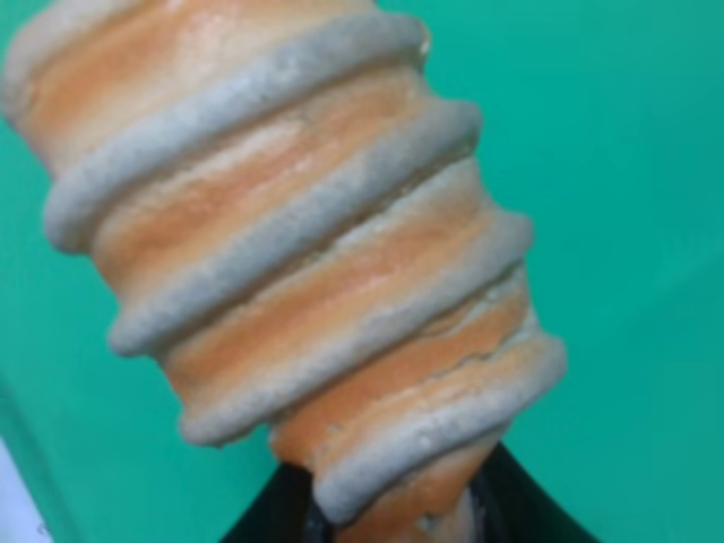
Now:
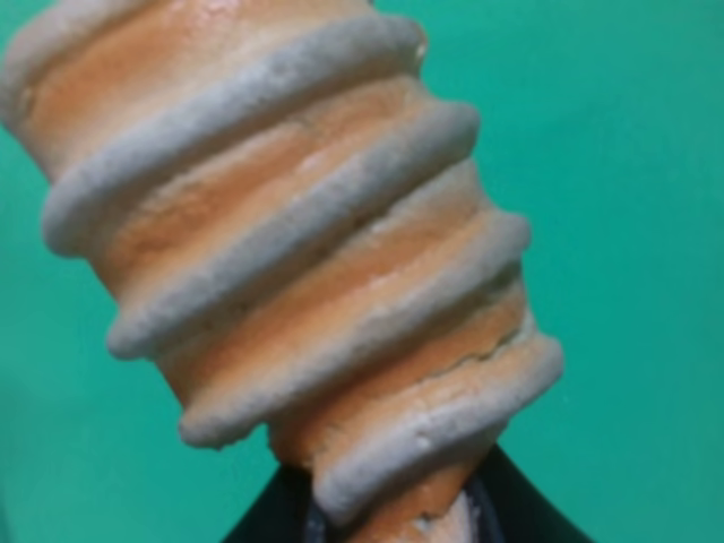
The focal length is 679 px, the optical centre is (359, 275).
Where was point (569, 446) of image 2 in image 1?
[532, 134]
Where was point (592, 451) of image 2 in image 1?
[557, 140]
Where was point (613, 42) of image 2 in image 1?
out of view
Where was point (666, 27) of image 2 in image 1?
out of view
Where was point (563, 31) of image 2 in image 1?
out of view
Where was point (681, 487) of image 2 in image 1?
[650, 176]
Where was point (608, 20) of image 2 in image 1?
out of view
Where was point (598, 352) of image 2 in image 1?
[576, 24]
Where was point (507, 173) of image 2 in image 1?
out of view
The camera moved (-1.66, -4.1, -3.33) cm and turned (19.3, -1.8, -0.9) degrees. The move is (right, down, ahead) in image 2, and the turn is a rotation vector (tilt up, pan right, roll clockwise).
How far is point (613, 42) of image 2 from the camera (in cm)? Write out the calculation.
Same point in image 1: out of view, so can't triangulate
Depth by eye ~ 35.7 cm
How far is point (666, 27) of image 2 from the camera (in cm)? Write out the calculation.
Same point in image 1: out of view, so can't triangulate
Depth by eye ~ 35.9 cm
